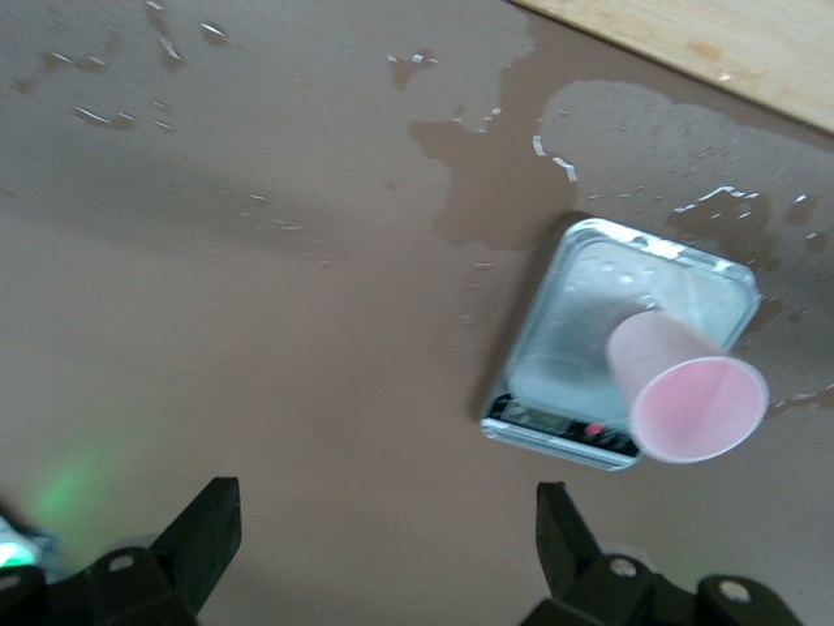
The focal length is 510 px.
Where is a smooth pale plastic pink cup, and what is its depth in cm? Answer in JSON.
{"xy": [691, 417], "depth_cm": 30.6}
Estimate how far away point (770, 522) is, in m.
0.498
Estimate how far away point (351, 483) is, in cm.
49.8
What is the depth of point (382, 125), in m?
0.347
